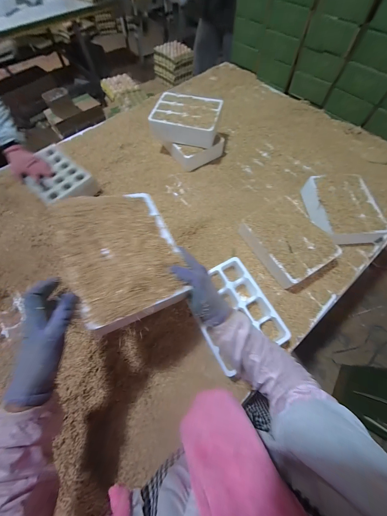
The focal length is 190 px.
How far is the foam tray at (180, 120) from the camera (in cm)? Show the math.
Endpoints: (147, 118), (216, 130)
Physical span ≈ 26.6 cm
Span in the image = √((216 − 147)² + (130 − 118)²) = 70 px
Distance from the camera = focal length × physical span ÷ span in the image = 190 × 26.6 ÷ 70 = 72.2 cm
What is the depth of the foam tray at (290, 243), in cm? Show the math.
Endpoints: (261, 207), (316, 273)
Physical span ≈ 26.9 cm
Span in the image = √((316 − 261)² + (273 − 207)²) = 86 px
Distance from the camera = focal length × physical span ÷ span in the image = 190 × 26.9 ÷ 86 = 59.4 cm
